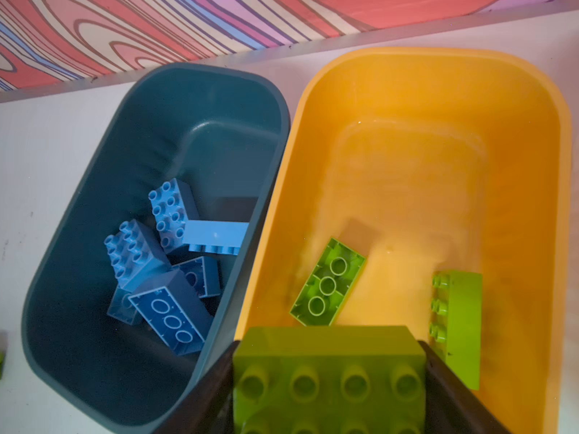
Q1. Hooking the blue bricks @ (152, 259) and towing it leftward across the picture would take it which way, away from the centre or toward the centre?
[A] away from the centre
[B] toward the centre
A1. [A]

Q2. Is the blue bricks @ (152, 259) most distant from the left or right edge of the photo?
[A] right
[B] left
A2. [A]

